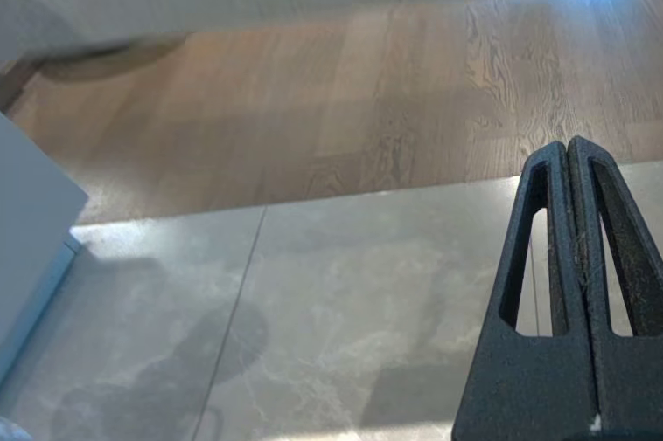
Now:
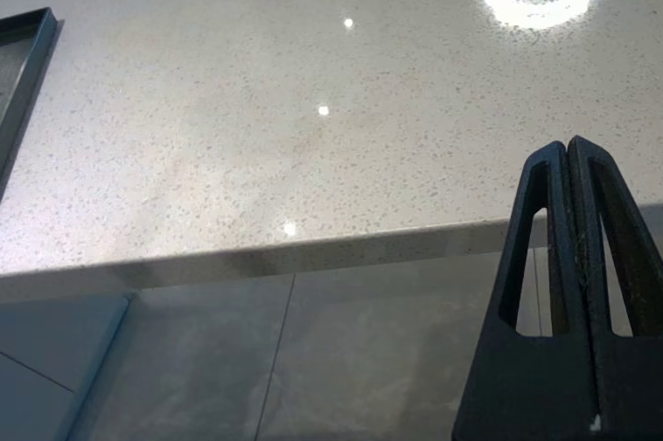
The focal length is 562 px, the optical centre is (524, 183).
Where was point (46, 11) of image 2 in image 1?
out of view
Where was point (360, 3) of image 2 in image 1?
out of view
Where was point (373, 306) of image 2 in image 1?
[346, 256]
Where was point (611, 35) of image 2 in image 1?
out of view
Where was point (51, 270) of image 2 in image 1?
out of view
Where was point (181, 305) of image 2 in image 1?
[133, 257]
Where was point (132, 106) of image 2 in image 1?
out of view
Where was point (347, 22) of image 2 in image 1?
out of view
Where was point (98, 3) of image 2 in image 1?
out of view
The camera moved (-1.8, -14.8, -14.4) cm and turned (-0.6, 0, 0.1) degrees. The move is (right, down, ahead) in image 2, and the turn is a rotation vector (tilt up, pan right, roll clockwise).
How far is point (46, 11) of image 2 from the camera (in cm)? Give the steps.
In image 1: out of view, so can't triangulate
Depth by eye ≈ 63.0 cm
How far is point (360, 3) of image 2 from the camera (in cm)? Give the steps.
In image 1: out of view, so can't triangulate
Depth by eye ≈ 61.1 cm
